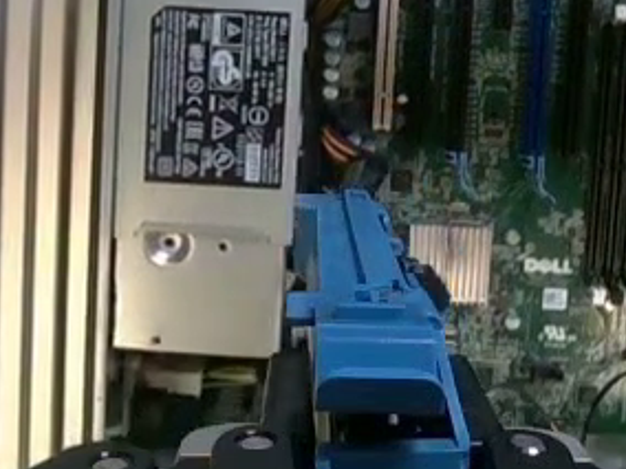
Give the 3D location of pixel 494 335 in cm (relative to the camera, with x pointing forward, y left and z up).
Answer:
(48.8, -10.0, -5.5)

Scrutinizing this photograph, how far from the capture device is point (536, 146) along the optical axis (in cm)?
45.7

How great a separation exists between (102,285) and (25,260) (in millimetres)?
197

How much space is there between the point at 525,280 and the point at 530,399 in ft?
0.221

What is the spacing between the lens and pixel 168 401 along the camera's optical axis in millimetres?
396

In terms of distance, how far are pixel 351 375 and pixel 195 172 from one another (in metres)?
0.209

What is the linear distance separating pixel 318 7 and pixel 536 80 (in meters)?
0.134

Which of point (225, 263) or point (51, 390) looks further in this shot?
point (51, 390)

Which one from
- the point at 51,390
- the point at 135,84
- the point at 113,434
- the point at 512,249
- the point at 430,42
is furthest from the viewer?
the point at 51,390

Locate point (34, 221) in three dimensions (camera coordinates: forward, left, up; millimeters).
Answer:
(493, 159, 8)

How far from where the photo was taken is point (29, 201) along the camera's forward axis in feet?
1.612

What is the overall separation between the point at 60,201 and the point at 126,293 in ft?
0.602

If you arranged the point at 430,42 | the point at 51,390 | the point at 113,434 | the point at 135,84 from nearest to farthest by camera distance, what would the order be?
the point at 135,84 < the point at 113,434 < the point at 430,42 < the point at 51,390

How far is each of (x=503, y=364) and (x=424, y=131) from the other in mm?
138

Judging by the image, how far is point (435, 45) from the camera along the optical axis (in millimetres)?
455

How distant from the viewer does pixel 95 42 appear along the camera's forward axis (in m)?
0.475

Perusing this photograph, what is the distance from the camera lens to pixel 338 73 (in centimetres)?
45.2

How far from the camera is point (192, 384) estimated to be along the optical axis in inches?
15.82

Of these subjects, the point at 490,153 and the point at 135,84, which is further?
the point at 490,153

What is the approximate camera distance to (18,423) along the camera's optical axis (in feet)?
1.687

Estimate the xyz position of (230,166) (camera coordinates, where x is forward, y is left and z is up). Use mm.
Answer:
(318, 30, 25)

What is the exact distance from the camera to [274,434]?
11.5 centimetres
